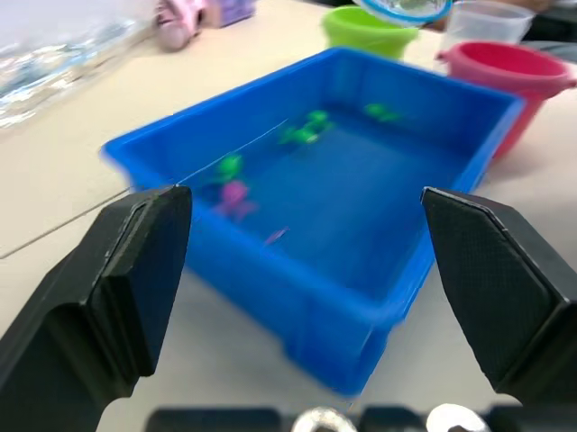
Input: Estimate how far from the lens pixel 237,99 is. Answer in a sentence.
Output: Along the camera's viewing axis, pixel 237,99 is 277 mm out.
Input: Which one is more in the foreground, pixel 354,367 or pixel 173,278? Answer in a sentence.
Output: Between pixel 354,367 and pixel 173,278, the one that comes first in depth is pixel 173,278.
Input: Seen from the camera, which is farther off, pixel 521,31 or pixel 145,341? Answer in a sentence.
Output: Of pixel 521,31 and pixel 145,341, the more remote from the camera is pixel 521,31.
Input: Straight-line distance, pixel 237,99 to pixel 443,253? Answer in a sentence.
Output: The vector from pixel 237,99 to pixel 443,253 has a length of 226 mm.
